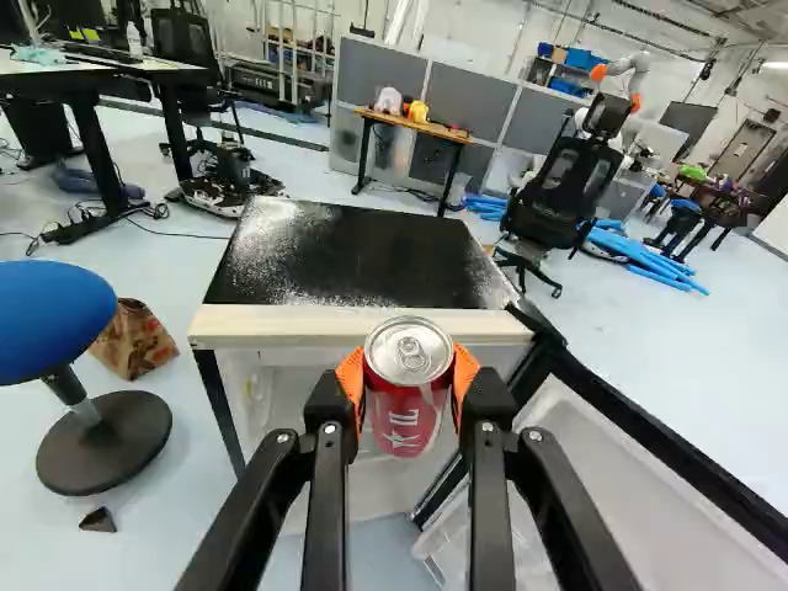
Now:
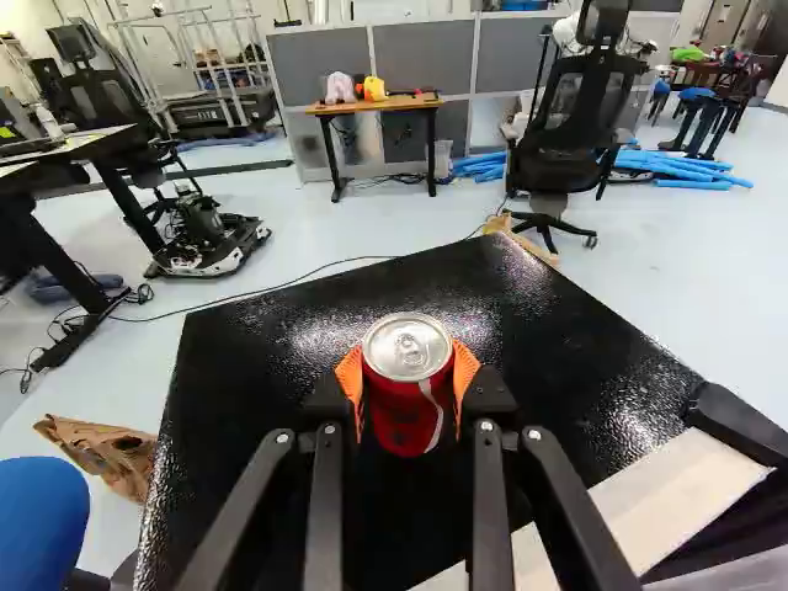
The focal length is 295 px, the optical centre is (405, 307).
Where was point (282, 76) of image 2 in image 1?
[343, 74]
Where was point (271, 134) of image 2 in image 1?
[314, 120]
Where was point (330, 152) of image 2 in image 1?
[364, 151]
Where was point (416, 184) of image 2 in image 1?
[429, 202]
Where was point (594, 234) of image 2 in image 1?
[559, 287]
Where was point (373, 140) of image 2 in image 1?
[404, 154]
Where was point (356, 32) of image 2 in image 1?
[417, 61]
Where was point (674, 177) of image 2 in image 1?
[645, 267]
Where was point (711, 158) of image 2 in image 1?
[681, 261]
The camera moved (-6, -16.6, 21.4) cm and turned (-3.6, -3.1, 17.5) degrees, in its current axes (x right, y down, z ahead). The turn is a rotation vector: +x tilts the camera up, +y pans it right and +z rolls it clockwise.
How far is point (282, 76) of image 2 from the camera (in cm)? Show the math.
Match in image 1: (343, 74)
Lens distortion: small
With the camera's turn undone = (343, 74) rotated by (3.6, 3.1, -17.5) degrees = (285, 76)
Parallax in x = 285 - 282 = 3 px, too small to triangulate
Estimated depth ≈ 241.6 cm
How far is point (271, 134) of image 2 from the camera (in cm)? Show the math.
Match in image 1: (314, 120)
Lens distortion: small
With the camera's turn undone = (314, 120) rotated by (3.6, 3.1, -17.5) degrees = (272, 132)
Parallax in y = 132 - 134 = -2 px, too small to triangulate
Estimated depth ≈ 470.7 cm
